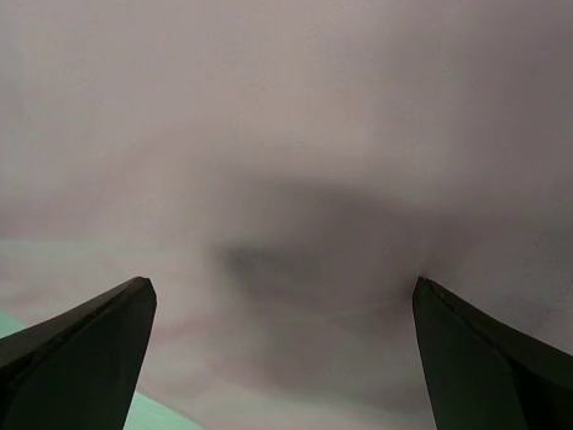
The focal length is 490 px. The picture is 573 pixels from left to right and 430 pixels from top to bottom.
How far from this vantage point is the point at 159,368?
0.741 ft

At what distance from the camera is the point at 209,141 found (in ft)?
0.54

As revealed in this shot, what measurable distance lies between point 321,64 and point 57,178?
0.404 ft

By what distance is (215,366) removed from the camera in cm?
20.9

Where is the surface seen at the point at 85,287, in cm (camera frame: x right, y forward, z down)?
(-9.2, 22.2, 3.3)

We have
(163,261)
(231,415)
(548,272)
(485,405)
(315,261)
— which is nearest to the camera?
(485,405)

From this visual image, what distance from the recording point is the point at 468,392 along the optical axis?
9.9 centimetres

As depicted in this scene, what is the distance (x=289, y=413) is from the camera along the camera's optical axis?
0.20 metres

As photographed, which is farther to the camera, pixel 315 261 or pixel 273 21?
pixel 315 261

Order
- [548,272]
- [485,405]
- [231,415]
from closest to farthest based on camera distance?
1. [485,405]
2. [548,272]
3. [231,415]

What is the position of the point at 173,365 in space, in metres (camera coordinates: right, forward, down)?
(-0.052, 0.220, 0.069)

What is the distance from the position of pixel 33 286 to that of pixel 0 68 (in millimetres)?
104

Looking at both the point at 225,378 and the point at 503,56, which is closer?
the point at 503,56

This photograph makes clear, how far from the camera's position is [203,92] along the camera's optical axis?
0.514 ft

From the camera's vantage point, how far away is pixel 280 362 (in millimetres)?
192

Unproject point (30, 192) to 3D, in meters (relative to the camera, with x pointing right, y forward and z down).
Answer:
(-0.110, 0.210, -0.010)

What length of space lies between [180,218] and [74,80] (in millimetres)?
61

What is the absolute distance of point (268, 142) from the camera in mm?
155

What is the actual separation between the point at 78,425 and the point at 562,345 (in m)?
0.13

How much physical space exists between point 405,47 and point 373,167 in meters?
0.04

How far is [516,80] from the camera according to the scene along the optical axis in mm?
120

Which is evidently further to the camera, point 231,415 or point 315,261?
point 231,415

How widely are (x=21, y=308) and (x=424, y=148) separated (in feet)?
0.72
